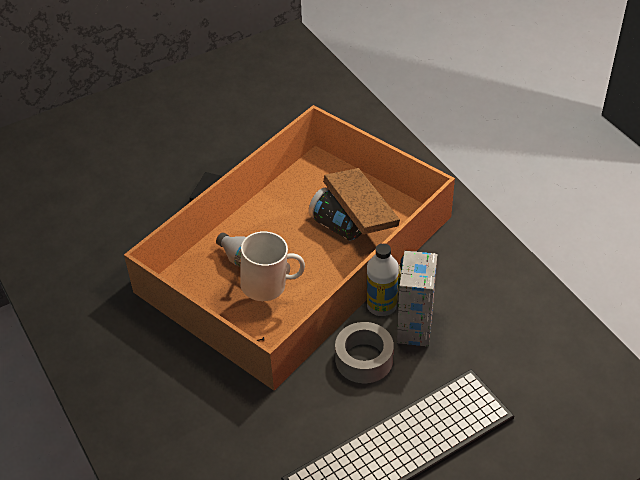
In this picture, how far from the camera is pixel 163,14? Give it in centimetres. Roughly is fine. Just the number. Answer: 258
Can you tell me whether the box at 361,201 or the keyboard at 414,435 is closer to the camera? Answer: keyboard
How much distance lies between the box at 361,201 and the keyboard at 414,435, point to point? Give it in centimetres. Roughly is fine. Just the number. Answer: 54
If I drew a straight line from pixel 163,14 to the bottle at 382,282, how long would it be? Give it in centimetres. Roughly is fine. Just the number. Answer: 101
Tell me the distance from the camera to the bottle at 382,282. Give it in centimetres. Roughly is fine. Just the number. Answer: 202
